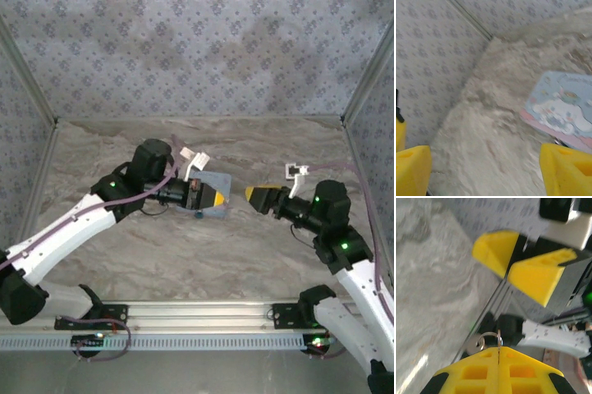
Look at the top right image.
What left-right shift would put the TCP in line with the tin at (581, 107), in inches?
right by 6.6 inches
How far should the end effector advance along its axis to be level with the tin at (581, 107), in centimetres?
19.3 centimetres
